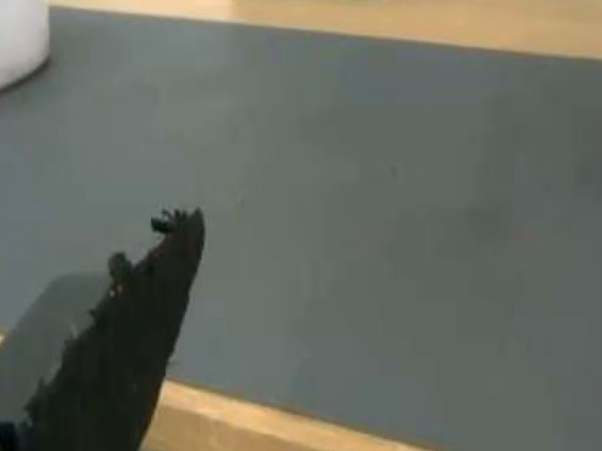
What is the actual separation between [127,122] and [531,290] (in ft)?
1.08

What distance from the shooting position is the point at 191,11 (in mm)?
723

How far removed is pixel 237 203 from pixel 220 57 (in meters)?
0.23

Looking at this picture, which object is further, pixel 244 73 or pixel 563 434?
pixel 244 73

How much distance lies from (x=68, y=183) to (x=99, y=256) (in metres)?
0.09

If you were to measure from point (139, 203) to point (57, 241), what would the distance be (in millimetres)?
49

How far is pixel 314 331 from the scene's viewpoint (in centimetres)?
29.9

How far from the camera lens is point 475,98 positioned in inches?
19.33

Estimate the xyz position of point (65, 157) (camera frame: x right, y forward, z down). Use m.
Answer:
(-0.165, 0.458, -0.036)

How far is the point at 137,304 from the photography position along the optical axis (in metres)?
0.11

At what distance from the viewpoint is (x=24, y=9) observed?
0.52 m

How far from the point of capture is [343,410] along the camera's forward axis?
26.1 centimetres

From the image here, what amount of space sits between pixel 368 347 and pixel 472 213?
4.58 inches

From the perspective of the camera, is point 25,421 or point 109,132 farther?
point 109,132

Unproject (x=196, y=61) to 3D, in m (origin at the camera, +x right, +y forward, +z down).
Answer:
(-0.096, 0.589, -0.117)

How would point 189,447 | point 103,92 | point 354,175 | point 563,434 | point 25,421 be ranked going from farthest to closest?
point 103,92, point 354,175, point 189,447, point 563,434, point 25,421

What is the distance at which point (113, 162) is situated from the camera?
17.59 inches

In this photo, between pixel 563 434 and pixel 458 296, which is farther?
pixel 458 296

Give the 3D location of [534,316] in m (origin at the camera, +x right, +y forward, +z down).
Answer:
(0.119, 0.289, 0.035)

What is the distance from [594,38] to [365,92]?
0.27 meters

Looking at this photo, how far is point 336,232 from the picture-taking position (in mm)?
359

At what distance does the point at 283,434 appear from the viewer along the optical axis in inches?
10.34

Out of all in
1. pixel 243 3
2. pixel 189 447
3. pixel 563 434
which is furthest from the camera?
pixel 243 3
